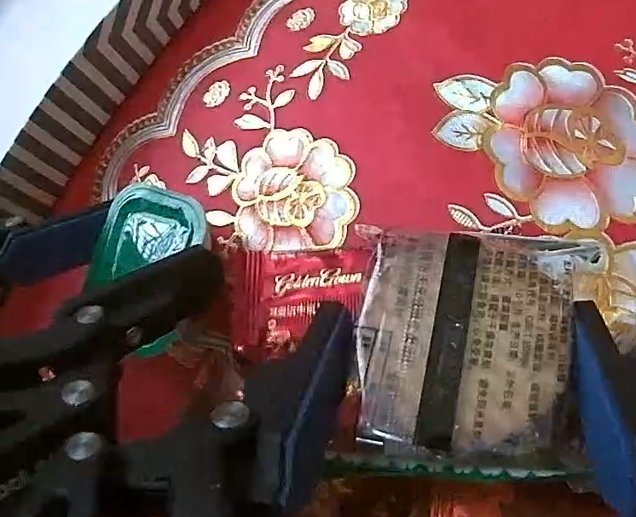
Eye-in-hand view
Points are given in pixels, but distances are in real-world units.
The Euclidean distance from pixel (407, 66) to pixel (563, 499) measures 14.4 centimeters.
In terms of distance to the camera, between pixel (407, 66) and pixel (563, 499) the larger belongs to pixel (407, 66).
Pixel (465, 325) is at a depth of 10.3 centimeters.
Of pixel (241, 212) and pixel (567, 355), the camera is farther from pixel (241, 212).
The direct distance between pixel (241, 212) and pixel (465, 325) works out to 9.8 centimeters.
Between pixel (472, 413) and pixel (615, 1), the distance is 15.5 centimeters.
